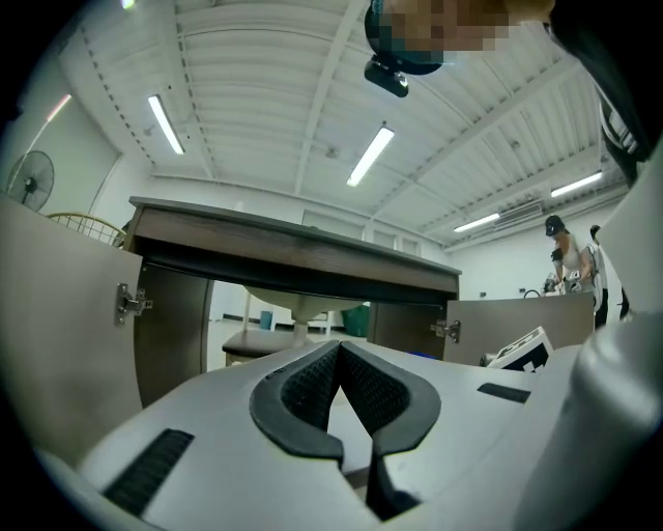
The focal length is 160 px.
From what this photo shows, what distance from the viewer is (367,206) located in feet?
11.42

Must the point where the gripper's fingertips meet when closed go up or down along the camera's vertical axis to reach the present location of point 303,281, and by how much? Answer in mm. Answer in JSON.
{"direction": "up", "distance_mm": 28}

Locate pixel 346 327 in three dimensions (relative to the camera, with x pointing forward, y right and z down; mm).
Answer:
(2643, 218, 1110)

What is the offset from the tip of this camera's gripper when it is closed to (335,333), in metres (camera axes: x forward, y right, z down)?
(2.566, 0.009, 1.191)

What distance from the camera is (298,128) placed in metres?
1.78

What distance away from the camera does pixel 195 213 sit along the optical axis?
0.560 feet

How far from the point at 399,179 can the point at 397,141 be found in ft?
2.60

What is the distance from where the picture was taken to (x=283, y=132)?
1854 mm

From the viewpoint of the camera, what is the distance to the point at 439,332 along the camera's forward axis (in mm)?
368

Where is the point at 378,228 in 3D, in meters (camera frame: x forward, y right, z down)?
(3.744, 1.103, -0.888)

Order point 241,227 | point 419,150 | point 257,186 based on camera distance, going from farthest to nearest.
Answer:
point 257,186, point 419,150, point 241,227

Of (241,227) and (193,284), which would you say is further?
(193,284)

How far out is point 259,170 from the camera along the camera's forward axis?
2.67 meters

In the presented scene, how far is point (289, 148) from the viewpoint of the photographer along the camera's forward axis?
2160 mm

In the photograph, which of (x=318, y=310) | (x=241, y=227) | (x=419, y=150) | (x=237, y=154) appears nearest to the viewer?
(x=241, y=227)

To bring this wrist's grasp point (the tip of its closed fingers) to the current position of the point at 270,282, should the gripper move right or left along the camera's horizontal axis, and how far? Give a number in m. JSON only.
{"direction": "left", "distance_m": 0.099}

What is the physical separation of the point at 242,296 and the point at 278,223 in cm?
291.6

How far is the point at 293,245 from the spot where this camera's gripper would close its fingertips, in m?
0.15

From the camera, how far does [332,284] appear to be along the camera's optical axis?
0.24 m

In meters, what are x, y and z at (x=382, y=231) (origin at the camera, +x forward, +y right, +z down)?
(3.773, 1.217, -0.818)

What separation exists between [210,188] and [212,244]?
3839 mm

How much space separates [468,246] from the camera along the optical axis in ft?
12.04

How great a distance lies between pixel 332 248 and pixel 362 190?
3138mm

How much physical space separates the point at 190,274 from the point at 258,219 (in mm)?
129

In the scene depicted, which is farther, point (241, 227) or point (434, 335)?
point (434, 335)

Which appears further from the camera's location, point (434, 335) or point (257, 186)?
point (257, 186)

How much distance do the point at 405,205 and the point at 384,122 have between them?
189.6 centimetres
